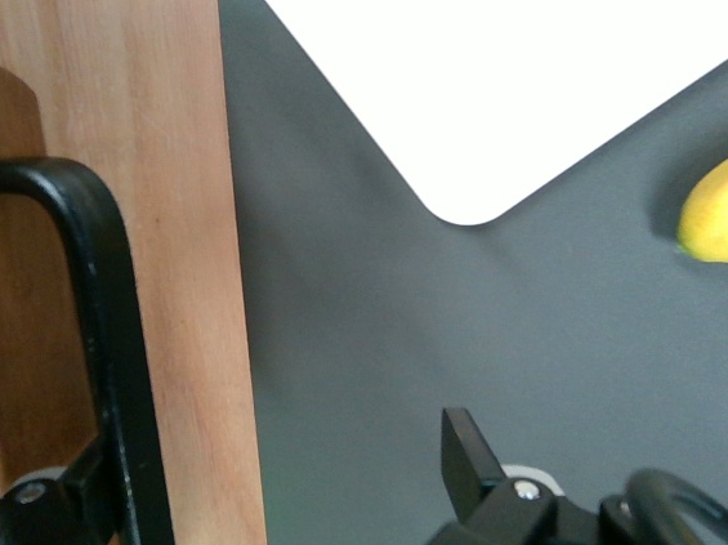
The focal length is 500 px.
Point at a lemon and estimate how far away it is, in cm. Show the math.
Location: (704, 219)
Opposite edges: (702, 178), (702, 260)
Apparent size = 260 - 178 = 82 px
True size ≈ 4.4 cm
Depth = focal length · true size / apparent size = 500 · 4.4 / 82 = 26.8 cm
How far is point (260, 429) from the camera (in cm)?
46.6
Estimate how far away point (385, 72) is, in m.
0.330
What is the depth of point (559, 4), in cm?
28.2
